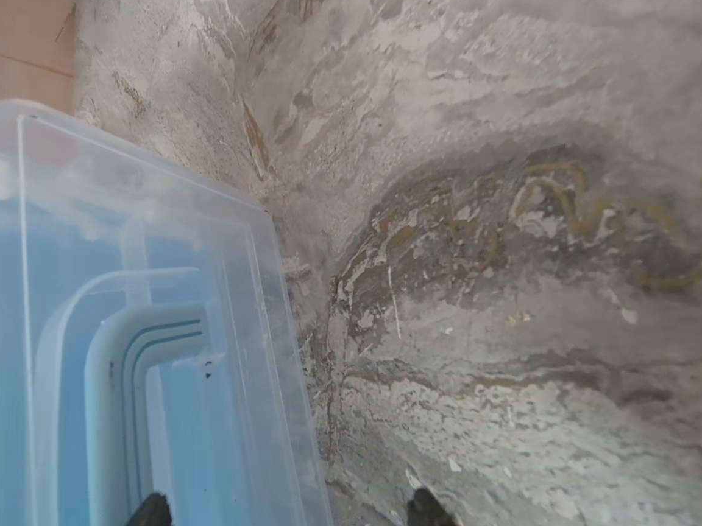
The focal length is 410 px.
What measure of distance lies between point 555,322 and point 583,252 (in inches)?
0.78

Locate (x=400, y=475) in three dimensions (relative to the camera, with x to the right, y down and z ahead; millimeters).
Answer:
(18, 78, 161)

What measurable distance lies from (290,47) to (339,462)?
7.66 inches

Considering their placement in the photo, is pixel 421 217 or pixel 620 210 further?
pixel 421 217

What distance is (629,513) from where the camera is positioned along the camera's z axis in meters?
0.116

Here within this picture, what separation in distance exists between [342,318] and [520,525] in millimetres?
92

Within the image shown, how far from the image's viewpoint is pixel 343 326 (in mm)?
183

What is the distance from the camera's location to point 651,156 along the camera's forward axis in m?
0.118

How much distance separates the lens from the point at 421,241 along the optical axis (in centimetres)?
15.9

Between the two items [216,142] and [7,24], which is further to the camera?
[7,24]

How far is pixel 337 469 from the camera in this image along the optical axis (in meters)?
0.182

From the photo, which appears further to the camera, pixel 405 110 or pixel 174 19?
pixel 174 19

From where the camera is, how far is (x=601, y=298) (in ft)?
0.402

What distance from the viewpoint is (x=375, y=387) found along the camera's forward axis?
0.170 m

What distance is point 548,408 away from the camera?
5.09 inches

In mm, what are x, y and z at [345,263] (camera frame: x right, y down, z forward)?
(-4, 0, 184)

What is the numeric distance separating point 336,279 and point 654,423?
114 millimetres

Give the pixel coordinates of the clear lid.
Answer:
(117,316)
